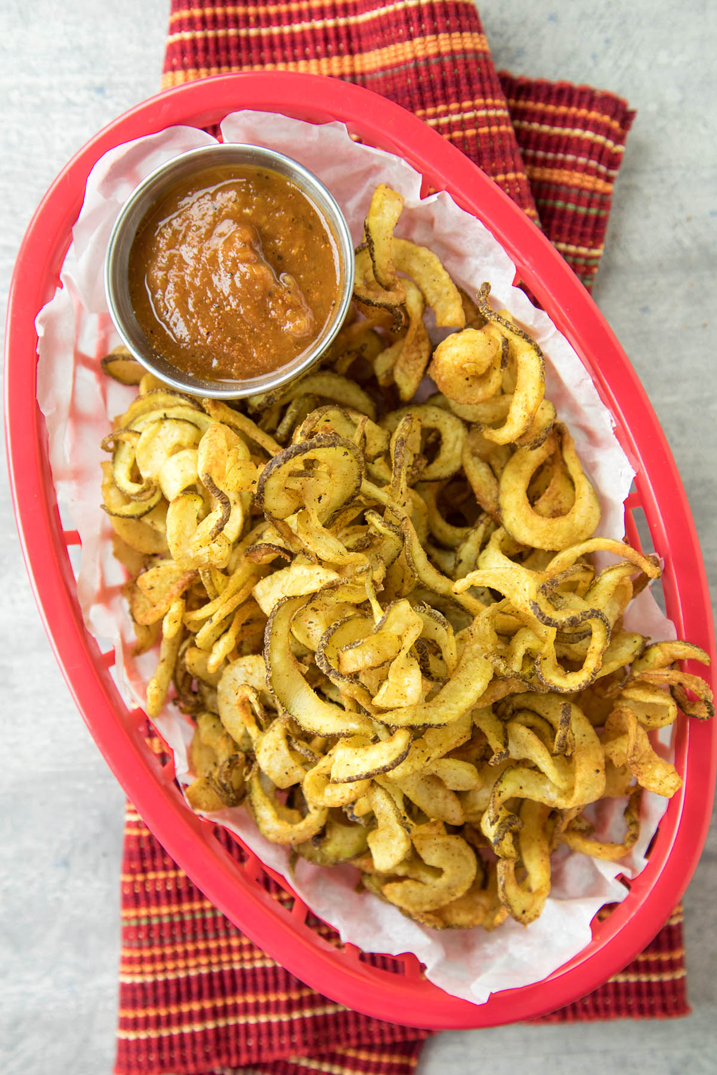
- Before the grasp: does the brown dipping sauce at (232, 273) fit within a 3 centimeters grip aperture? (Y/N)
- N
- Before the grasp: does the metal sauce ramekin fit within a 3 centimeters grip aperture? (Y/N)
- N
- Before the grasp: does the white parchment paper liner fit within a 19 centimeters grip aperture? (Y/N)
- Y
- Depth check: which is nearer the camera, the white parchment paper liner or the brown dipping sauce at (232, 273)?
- the brown dipping sauce
